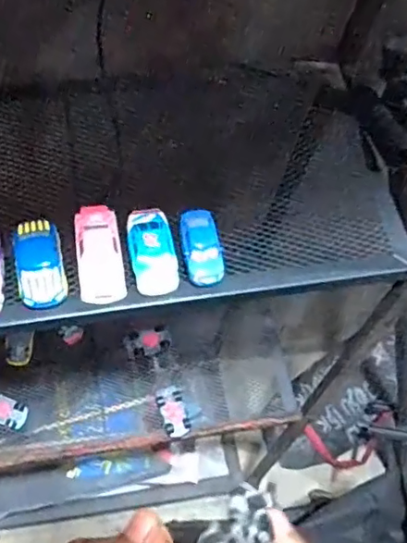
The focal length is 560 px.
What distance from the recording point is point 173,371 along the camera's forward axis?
119.9cm

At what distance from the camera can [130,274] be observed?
45.5cm

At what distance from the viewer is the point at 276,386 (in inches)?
54.86

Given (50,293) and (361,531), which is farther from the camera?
(361,531)

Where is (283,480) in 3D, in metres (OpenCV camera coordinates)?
(0.202, 0.532, 1.423)

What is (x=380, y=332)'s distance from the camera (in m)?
1.26

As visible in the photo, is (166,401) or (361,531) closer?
(166,401)

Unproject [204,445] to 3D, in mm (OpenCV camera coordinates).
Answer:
(2, 390, 1240)

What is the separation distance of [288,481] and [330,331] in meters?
0.42

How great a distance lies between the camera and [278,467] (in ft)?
4.68

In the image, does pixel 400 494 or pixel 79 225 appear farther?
pixel 400 494

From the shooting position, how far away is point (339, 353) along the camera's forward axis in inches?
52.14

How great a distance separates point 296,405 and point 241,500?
1.15m

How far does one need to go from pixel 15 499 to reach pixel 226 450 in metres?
0.47

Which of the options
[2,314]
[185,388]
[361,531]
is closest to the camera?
[2,314]

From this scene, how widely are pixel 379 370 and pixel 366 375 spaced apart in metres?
0.03

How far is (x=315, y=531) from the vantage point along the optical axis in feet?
2.87

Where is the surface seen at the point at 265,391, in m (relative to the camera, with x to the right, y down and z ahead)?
(0.153, 0.300, 1.399)

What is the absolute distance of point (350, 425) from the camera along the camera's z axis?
133.1 centimetres

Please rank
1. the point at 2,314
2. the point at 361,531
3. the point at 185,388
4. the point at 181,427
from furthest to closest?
the point at 185,388, the point at 361,531, the point at 181,427, the point at 2,314

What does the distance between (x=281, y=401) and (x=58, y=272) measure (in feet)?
3.44

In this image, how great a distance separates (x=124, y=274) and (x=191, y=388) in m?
0.82

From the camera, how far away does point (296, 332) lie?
136.0 cm
